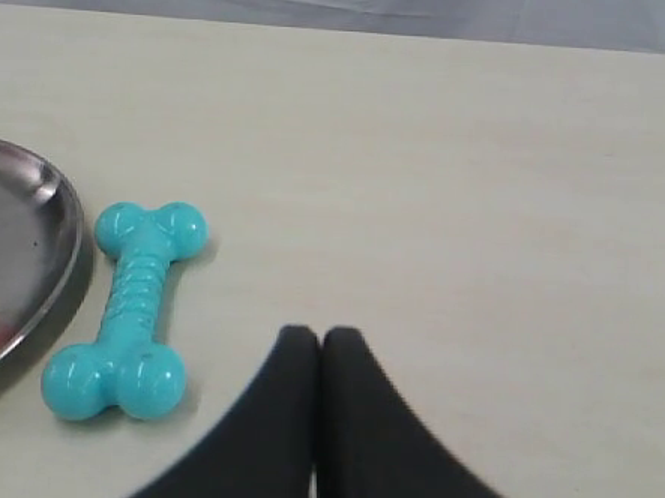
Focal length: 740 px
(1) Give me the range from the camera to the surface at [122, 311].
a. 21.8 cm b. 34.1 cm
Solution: b
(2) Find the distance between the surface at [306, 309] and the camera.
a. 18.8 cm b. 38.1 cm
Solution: b
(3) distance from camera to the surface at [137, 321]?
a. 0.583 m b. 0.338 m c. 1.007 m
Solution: b
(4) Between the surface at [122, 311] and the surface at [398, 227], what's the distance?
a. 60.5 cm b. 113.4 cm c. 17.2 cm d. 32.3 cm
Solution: c
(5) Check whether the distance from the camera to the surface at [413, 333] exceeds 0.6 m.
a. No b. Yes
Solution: a
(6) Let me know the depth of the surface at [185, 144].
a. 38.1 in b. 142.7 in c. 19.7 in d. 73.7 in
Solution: c
